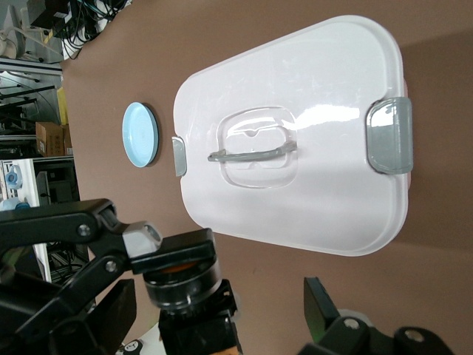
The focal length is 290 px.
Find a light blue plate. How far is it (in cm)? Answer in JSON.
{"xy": [140, 131], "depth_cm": 82.1}
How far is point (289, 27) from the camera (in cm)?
47.0
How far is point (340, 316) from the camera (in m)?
0.11
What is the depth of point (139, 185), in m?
0.90
